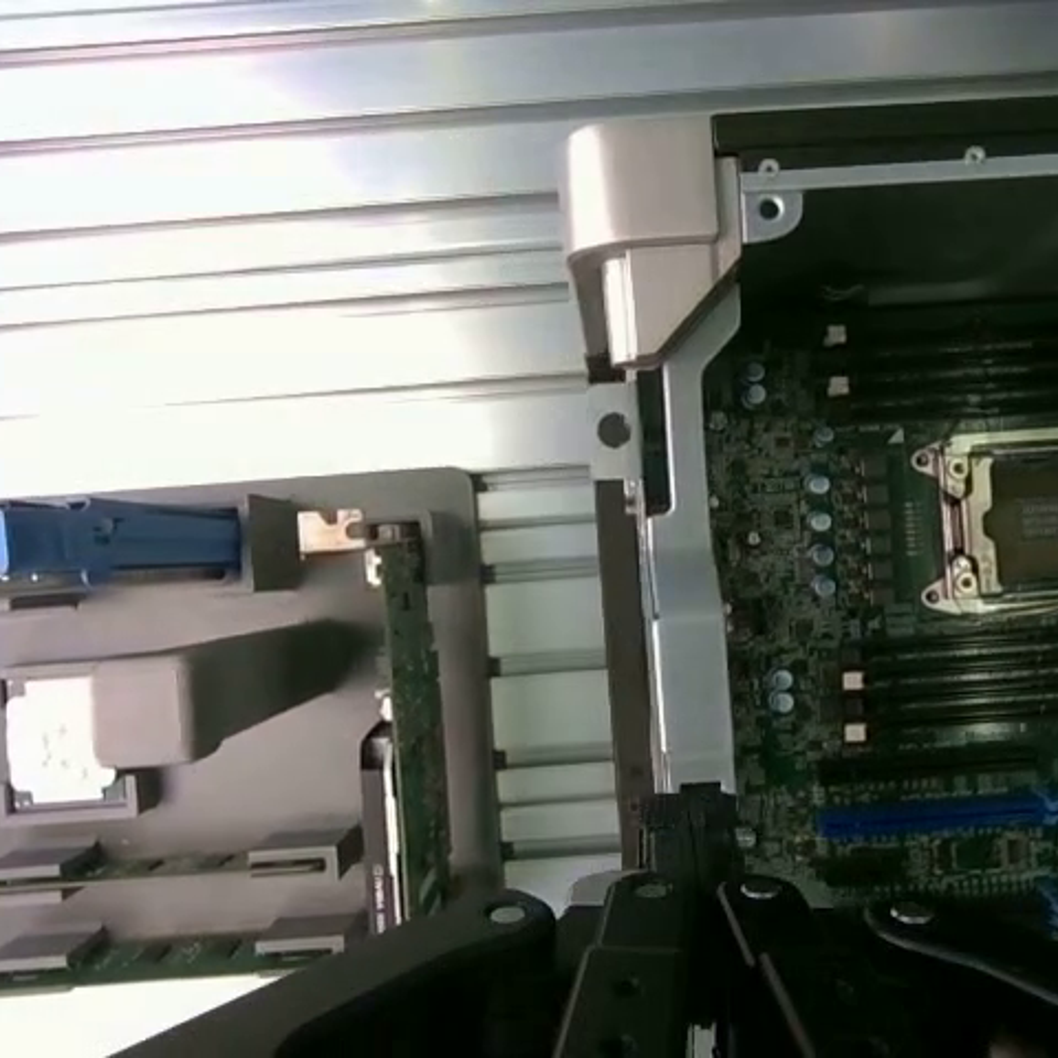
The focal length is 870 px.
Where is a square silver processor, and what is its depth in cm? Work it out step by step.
Location: (1043, 505)
Endpoints: (1034, 430), (1046, 608)
Apparent size = sqrt((1046 - 1034)^2 + (608 - 430)^2) = 178 px
Actual size: about 7.3 cm
Distance = focal length * actual size / apparent size = 870 * 7.3 / 178 = 35.7 cm
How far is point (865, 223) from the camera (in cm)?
23.9
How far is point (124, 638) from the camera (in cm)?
36.1
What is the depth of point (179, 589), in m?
0.361
